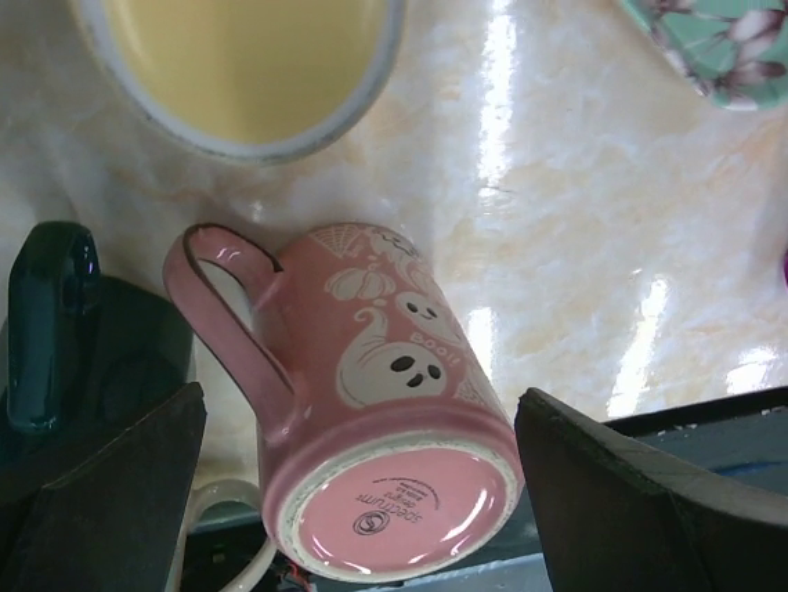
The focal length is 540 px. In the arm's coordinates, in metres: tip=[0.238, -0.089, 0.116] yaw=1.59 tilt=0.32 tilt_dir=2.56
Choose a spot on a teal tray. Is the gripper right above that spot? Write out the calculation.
Teal tray: at (725, 44)
Spot straight below the gripper: (353, 390)
Gap right in the picture ≈ 0.166 m
Gap up in the picture ≈ 0.072 m
Picture right, in the arm's axes = (cos(yaw), sin(yaw)) = (cos(1.59), sin(1.59)) = (-0.019, 1.000)
Picture up, in the arm's axes = (-sin(yaw), cos(yaw)) = (-1.000, -0.019)
Move = gap right · picture right + gap up · picture up = 0.166 · (-0.019, 1.000) + 0.072 · (-1.000, -0.019) = (-0.075, 0.165) m
Target = tip + move = (0.238, -0.089) + (-0.075, 0.165) = (0.163, 0.076) m
Length of the move = √((-0.075)² + 0.165²) = 0.181 m
Lined up (within 0.02 m)? 0.181 ≥ 0.02, so no
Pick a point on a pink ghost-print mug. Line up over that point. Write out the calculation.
Pink ghost-print mug: at (390, 469)
Spot straight below the gripper: (353, 390)
Gap right in the picture ≈ 0.009 m
Gap up in the picture ≈ -0.019 m
Picture right, in the arm's axes = (cos(yaw), sin(yaw)) = (cos(1.59), sin(1.59)) = (-0.019, 1.000)
Picture up, in the arm's axes = (-sin(yaw), cos(yaw)) = (-1.000, -0.019)
Move = gap right · picture right + gap up · picture up = 0.009 · (-0.019, 1.000) + (-0.019) · (-1.000, -0.019) = (0.019, 0.009) m
Target = tip + move = (0.238, -0.089) + (0.019, 0.009) = (0.257, -0.080) m
Length of the move = √(0.019² + 0.009²) = 0.021 m
Lined up before the move (within 0.02 m)? 0.021 ≥ 0.02, so no
